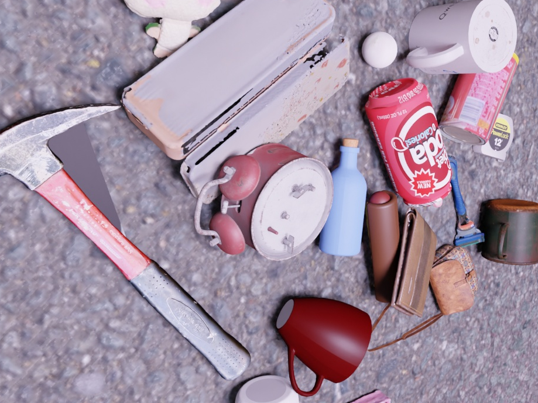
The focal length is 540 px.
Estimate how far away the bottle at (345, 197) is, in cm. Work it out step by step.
Edge pixels: (351, 138), (338, 256)
Actual size ≈ 13.5 cm
Apparent size = √((351 - 338)² + (256 - 138)²) = 119 px
Distance from the camera = focal length × actual size / apparent size = 540 × 13.5 / 119 = 61.3 cm
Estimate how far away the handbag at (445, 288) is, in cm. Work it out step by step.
Edge pixels: (449, 244), (376, 350)
Actual size ≈ 17.5 cm
Apparent size = √((449 - 376)² + (350 - 244)²) = 129 px
Distance from the camera = focal length × actual size / apparent size = 540 × 17.5 / 129 = 73.3 cm
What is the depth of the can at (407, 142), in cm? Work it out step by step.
Edge pixels: (393, 80), (436, 206)
Actual size ≈ 15.8 cm
Apparent size = √((436 - 393)² + (206 - 80)²) = 133 px
Distance from the camera = focal length × actual size / apparent size = 540 × 15.8 / 133 = 64.2 cm
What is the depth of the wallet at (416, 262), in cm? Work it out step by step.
Edge pixels: (422, 216), (406, 313)
Actual size ≈ 12.3 cm
Apparent size = √((422 - 406)² + (313 - 216)²) = 98 px
Distance from the camera = focal length × actual size / apparent size = 540 × 12.3 / 98 = 67.8 cm
